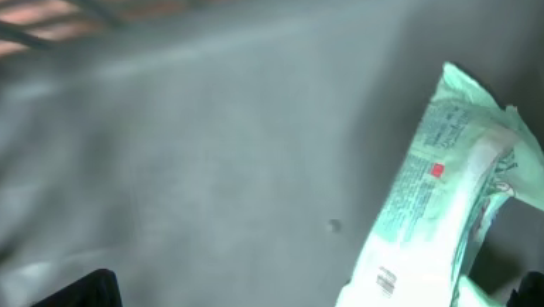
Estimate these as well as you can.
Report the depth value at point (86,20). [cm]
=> 19.7cm.
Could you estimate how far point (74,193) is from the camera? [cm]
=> 23.3cm.
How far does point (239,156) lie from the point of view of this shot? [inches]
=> 8.8in.
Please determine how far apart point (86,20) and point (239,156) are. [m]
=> 0.089m.
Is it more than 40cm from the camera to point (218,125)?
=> No.
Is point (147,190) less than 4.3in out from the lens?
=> No.
